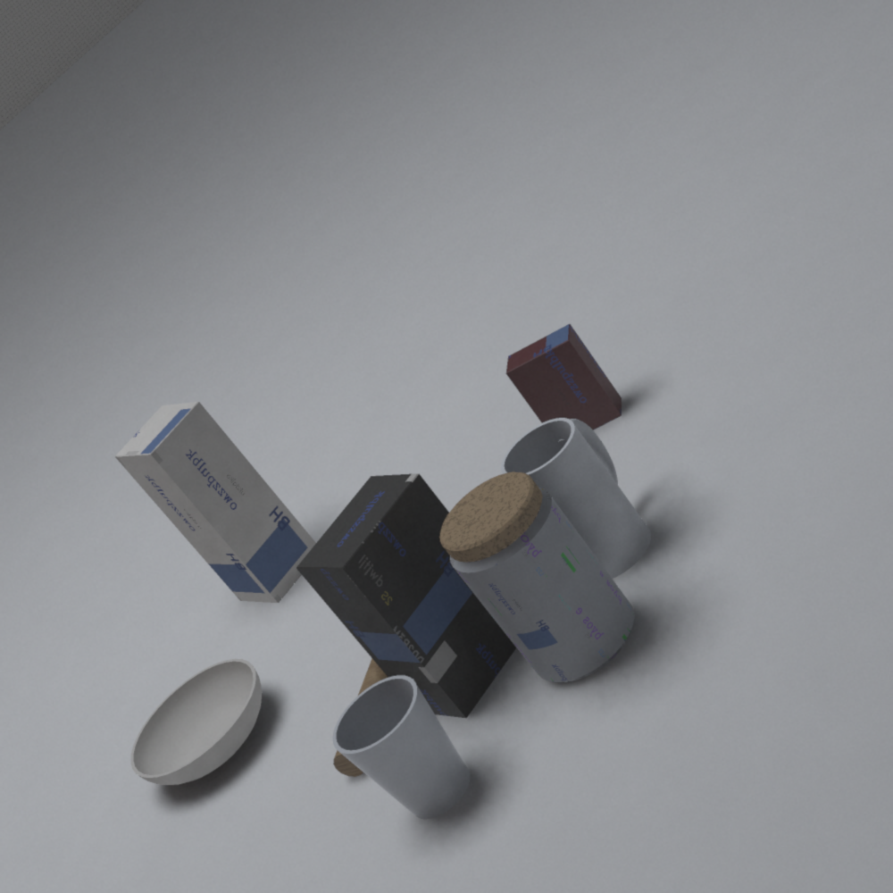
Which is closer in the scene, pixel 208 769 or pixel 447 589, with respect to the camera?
pixel 447 589

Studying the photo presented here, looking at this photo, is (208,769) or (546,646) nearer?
(546,646)

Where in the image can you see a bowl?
[198,724]

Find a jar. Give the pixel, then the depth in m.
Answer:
(537, 577), 1.216 m

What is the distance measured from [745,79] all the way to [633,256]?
0.32 meters

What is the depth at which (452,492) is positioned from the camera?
1.61 metres

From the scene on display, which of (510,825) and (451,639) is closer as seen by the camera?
(510,825)

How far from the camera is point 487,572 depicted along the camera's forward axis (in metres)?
1.21

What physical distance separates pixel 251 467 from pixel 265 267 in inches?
35.42

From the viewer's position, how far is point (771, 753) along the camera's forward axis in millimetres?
1085

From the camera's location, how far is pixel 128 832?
4.846ft

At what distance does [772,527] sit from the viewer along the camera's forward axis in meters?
1.27

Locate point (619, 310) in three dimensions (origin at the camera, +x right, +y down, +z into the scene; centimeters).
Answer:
(16.6, -13.1, 169.9)

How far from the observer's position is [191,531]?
163.9 cm

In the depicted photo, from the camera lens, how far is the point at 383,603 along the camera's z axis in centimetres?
126.7

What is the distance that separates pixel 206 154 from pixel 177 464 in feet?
5.79

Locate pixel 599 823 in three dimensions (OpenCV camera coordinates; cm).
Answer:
(9.8, 24.1, 112.9)

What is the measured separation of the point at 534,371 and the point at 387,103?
1.36 meters

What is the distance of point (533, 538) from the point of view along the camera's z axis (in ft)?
3.96
